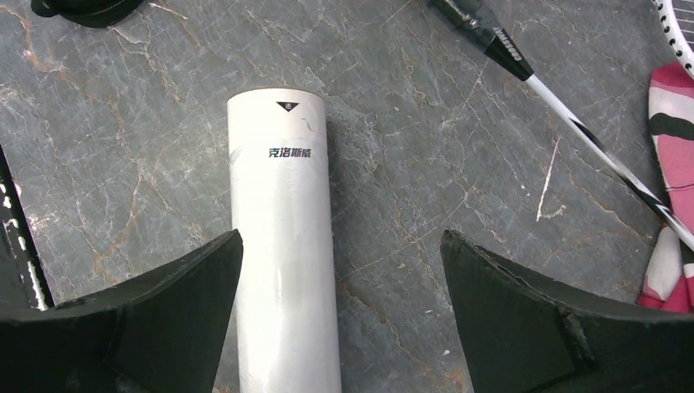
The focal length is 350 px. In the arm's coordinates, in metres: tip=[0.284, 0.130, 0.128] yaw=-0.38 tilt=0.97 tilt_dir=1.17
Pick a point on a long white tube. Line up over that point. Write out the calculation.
Long white tube: pixel (278, 141)
Going straight down, the gripper lands at: (339, 232)
Offset right in the image ~ -0.036 m
Offset up in the image ~ 0.056 m
Image right, in the arm's axes = (cos(yaw), sin(yaw)) = (cos(-0.38), sin(-0.38)) = (0.929, -0.371)
Image up, in the arm's axes = (-sin(yaw), cos(yaw)) = (0.371, 0.929)
Move = offset right * image right + offset up * image up = -0.036 * (0.929, -0.371) + 0.056 * (0.371, 0.929) = (-0.013, 0.065) m
New position = tip + move = (0.284, 0.130) + (-0.013, 0.065) = (0.271, 0.195) m
Length of the move = sqrt((-0.013)**2 + 0.065**2) = 0.066 m
Lined up to begin with (within 0.02 m)? 0.066 >= 0.02, so no
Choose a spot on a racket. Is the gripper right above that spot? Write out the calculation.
Racket: pixel (468, 15)
Going straight down, the gripper lands at: (339, 232)
Offset right in the image ~ 0.104 m
Offset up in the image ~ 0.172 m
Image right, in the arm's axes = (cos(yaw), sin(yaw)) = (cos(-0.38), sin(-0.38)) = (0.929, -0.371)
Image up, in the arm's axes = (-sin(yaw), cos(yaw)) = (0.371, 0.929)
Move = offset right * image right + offset up * image up = 0.104 * (0.929, -0.371) + 0.172 * (0.371, 0.929) = (0.160, 0.121) m
New position = tip + move = (0.284, 0.130) + (0.160, 0.121) = (0.444, 0.251) m
Length of the move = sqrt(0.160**2 + 0.121**2) = 0.201 m
Lined up (within 0.02 m)? 0.201 >= 0.02, so no
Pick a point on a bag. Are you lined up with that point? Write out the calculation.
Bag: pixel (87, 15)
Going straight down, the gripper lands at: (339, 232)
Offset right in the image ~ -0.195 m
Offset up in the image ~ 0.169 m
Image right, in the arm's axes = (cos(yaw), sin(yaw)) = (cos(-0.38), sin(-0.38)) = (0.929, -0.371)
Image up, in the arm's axes = (-sin(yaw), cos(yaw)) = (0.371, 0.929)
Move = offset right * image right + offset up * image up = -0.195 * (0.929, -0.371) + 0.169 * (0.371, 0.929) = (-0.118, 0.229) m
New position = tip + move = (0.284, 0.130) + (-0.118, 0.229) = (0.166, 0.359) m
Length of the move = sqrt((-0.118)**2 + 0.229**2) = 0.258 m
Lined up (within 0.02 m)? 0.258 >= 0.02, so no
